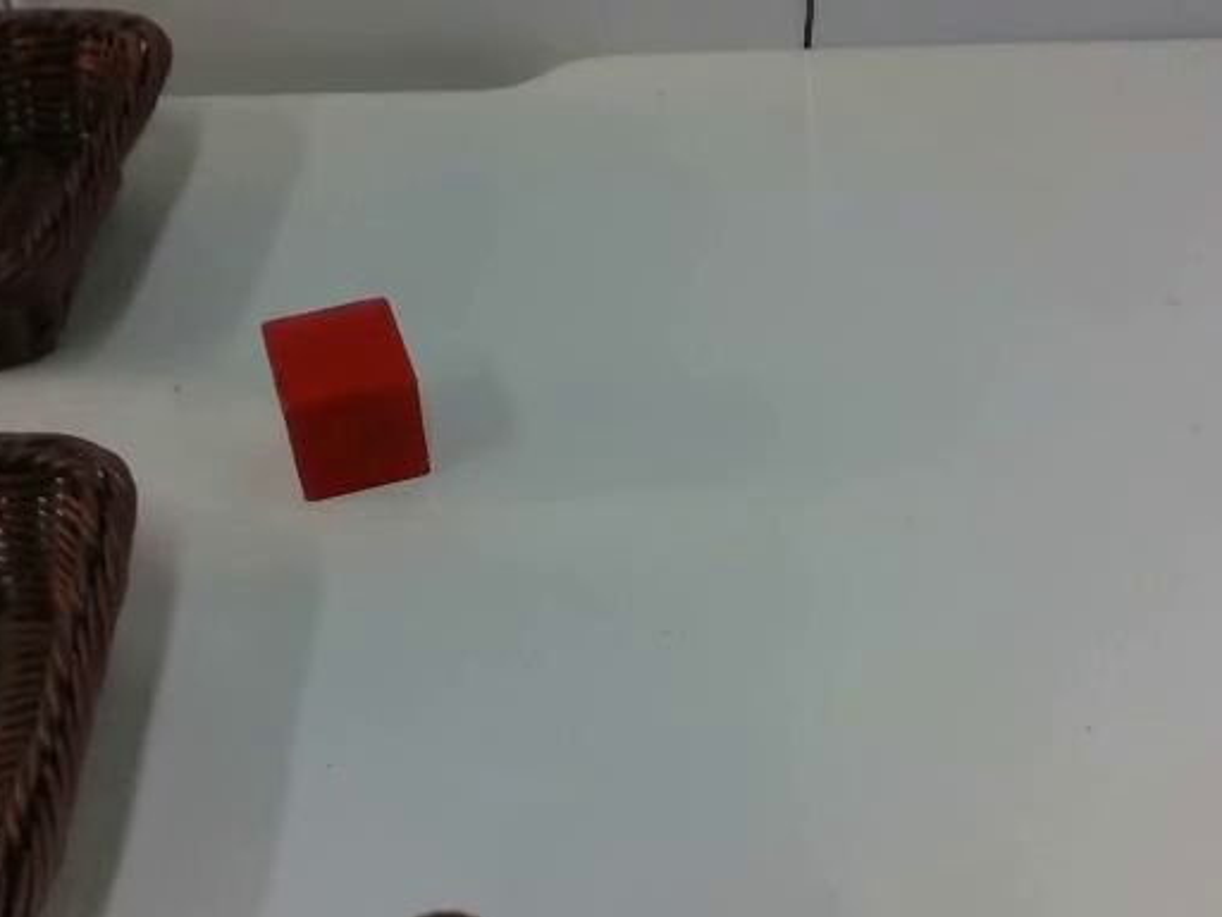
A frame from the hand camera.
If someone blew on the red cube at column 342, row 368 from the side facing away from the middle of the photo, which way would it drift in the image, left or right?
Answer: Right
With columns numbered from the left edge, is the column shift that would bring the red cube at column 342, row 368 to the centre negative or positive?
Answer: Positive
